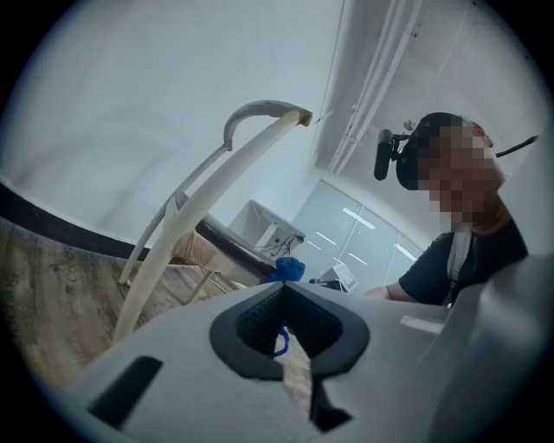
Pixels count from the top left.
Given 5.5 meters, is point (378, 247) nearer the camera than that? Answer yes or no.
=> Yes.
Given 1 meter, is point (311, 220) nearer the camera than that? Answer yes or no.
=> No.
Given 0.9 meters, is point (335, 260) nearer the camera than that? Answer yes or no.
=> No.
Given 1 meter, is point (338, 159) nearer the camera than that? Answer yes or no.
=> No.
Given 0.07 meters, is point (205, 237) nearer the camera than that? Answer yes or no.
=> No.
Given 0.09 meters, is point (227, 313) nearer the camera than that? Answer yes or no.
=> Yes.
